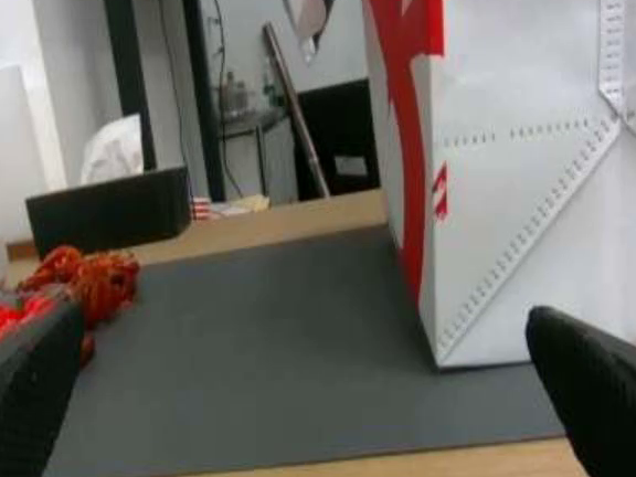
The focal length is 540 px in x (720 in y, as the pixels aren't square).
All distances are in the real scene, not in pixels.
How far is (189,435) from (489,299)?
0.173m

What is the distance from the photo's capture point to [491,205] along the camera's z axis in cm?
29.0

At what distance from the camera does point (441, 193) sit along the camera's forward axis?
0.288m

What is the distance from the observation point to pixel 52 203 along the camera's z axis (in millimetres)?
775

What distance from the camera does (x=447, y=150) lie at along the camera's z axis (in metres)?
0.285

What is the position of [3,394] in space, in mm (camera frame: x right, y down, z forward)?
(-50, 19, 80)

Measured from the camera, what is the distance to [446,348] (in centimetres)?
30.2

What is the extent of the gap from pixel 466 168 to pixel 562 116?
50 millimetres

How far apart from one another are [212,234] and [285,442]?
0.519 m

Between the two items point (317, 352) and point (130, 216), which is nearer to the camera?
point (317, 352)

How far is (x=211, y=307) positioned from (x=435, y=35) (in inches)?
11.15

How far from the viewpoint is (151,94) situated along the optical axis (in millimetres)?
1113

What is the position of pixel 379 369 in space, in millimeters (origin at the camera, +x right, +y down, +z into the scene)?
(36, 59, 326)

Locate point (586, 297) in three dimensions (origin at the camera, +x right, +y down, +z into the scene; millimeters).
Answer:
(141, 24, 299)

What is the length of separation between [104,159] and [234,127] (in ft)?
3.628

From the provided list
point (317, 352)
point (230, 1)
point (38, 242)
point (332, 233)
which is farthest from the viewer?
point (230, 1)

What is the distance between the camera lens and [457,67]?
0.915 ft

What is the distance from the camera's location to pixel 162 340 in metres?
0.426

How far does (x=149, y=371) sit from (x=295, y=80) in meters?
2.684

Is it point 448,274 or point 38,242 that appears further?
point 38,242

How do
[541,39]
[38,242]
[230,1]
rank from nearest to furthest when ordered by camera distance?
[541,39] < [38,242] < [230,1]

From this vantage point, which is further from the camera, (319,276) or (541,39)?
(319,276)

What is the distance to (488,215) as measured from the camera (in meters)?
0.291
